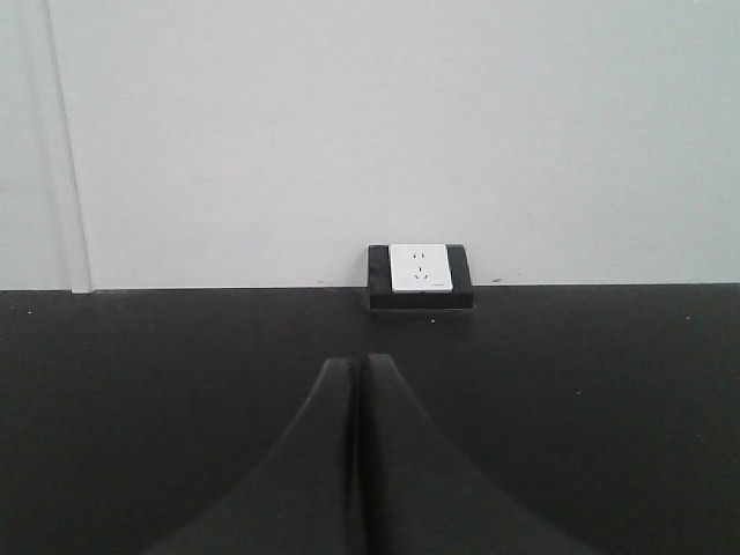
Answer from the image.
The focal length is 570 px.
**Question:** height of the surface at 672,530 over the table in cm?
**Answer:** 0.0 centimeters

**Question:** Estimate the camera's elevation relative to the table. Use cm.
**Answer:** 33.1 centimeters

